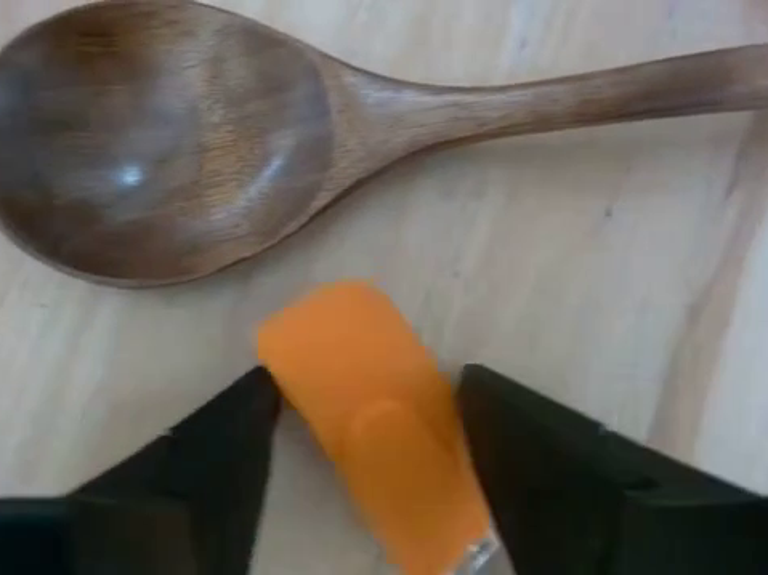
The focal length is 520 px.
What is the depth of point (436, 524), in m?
0.085
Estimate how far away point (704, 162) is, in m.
0.090
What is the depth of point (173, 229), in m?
0.089
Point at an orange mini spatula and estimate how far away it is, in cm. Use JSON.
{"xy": [361, 378], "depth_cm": 8.5}
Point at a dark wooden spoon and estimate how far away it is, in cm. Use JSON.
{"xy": [172, 130], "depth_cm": 8.8}
